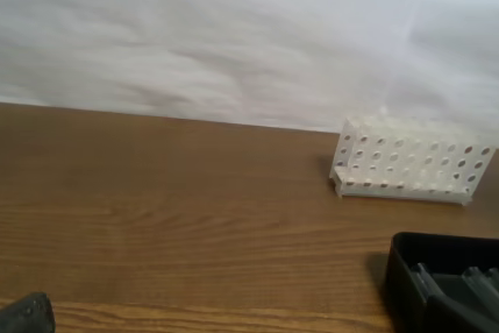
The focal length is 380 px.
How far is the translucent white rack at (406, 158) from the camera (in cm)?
47.1
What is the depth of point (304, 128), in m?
0.643
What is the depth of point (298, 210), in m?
0.438
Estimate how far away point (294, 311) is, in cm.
31.3
